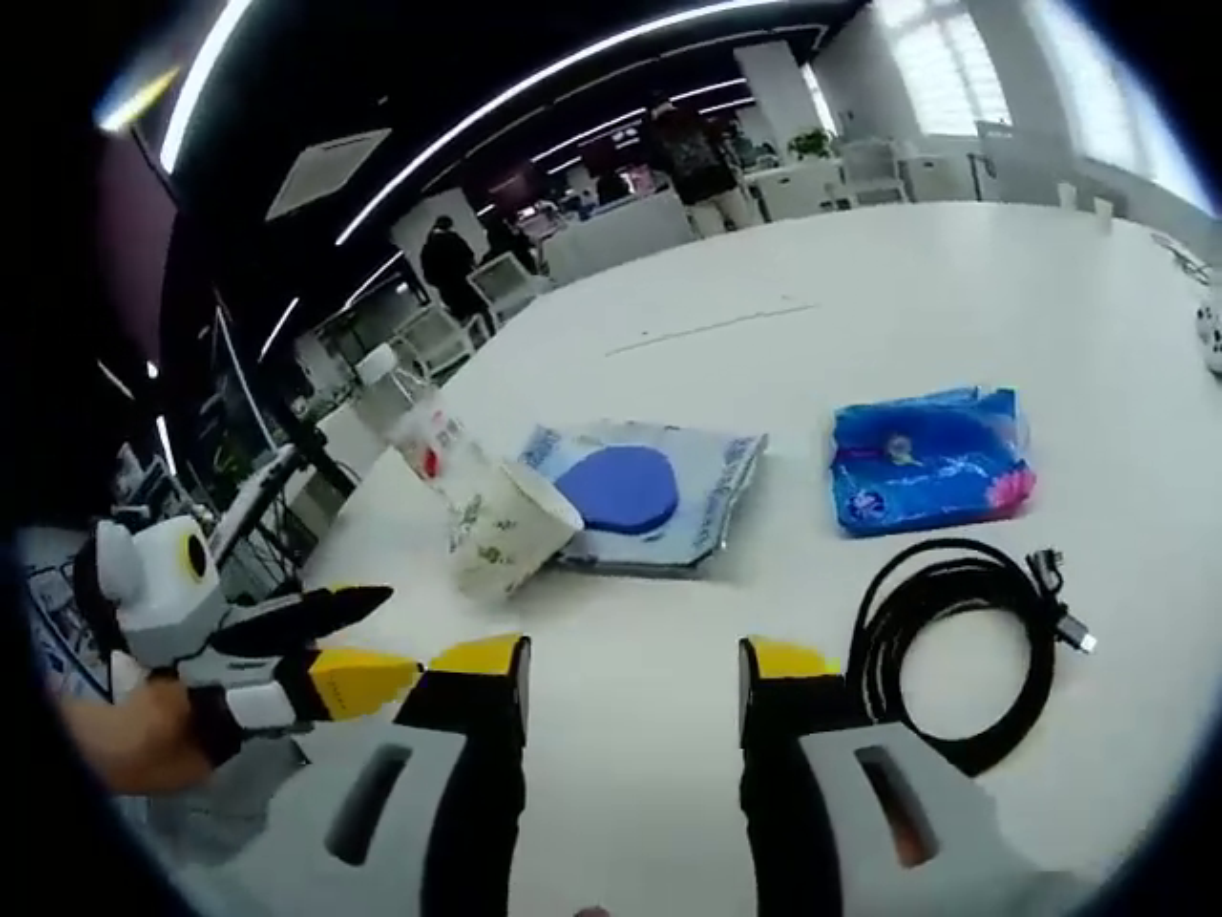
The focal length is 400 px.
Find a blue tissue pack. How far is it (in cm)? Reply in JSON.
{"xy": [936, 459], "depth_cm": 18.6}
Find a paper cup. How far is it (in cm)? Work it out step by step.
Pixel: (520, 520)
Opposite edges: (472, 503), (538, 570)
Size in the image = √((538 - 472)² + (570 - 503)²) = 94 px
True size ≈ 5.8 cm
Distance from the camera = focal length · true size / size in the image = 400 · 5.8 / 94 = 24.7 cm
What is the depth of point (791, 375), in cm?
32.3
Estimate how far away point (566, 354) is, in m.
0.599
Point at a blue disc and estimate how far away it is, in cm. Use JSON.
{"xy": [621, 488], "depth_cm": 28.5}
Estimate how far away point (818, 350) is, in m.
0.335
